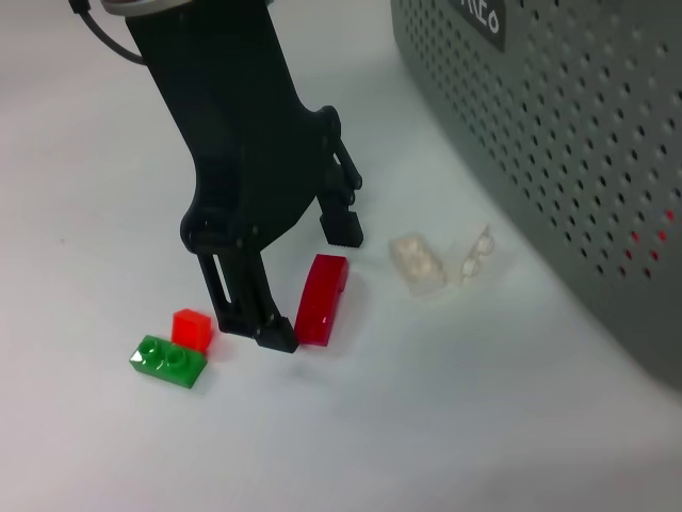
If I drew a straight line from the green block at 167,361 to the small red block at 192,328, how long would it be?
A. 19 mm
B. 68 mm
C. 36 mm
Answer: A.
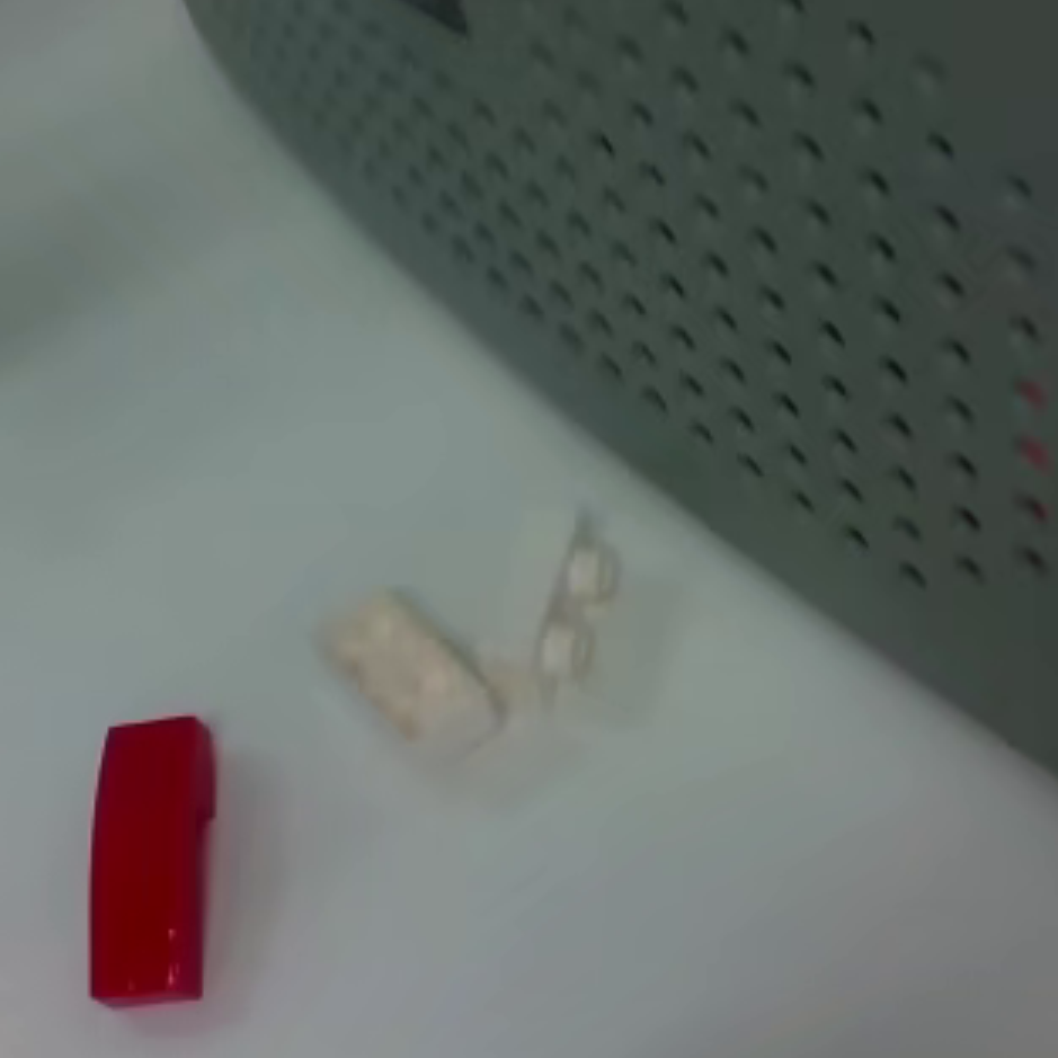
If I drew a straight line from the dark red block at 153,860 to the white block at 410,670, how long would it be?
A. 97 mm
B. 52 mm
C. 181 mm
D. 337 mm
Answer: B.
